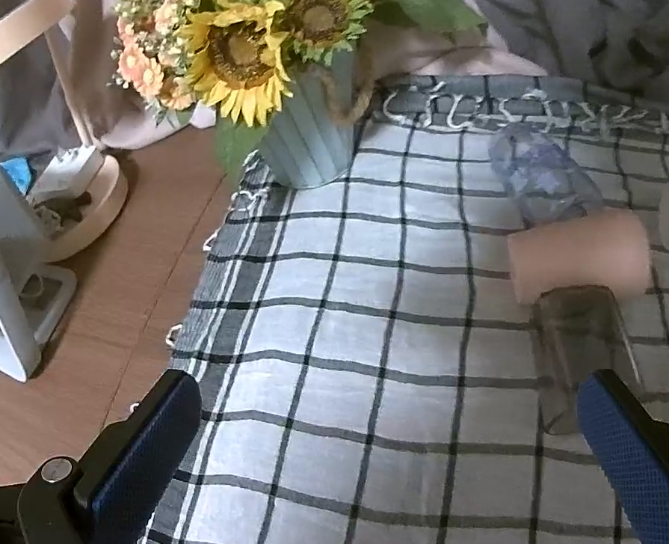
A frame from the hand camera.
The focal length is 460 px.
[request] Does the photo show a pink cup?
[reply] yes
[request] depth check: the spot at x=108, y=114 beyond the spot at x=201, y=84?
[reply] yes
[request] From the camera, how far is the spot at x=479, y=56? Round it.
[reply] 49cm
